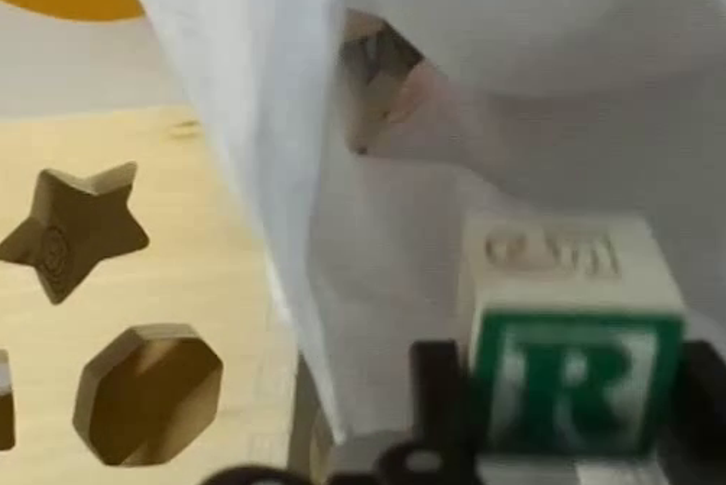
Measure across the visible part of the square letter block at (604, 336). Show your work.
Actual size ≈ 3.0 cm
Endpoints: (467, 335), (681, 337)
Size in pixels = √((681 - 467)² + (337 - 335)²) = 214 px
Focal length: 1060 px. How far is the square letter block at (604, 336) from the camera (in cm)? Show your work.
Depth = focal length × actual size / size in pixels = 1060 × 3.0 / 214 = 14.9 cm
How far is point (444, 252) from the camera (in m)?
0.22
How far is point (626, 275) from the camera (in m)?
0.15
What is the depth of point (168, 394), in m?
0.29
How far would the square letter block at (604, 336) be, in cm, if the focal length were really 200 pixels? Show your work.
Depth = focal length × actual size / size in pixels = 200 × 3.0 / 214 = 2.8 cm
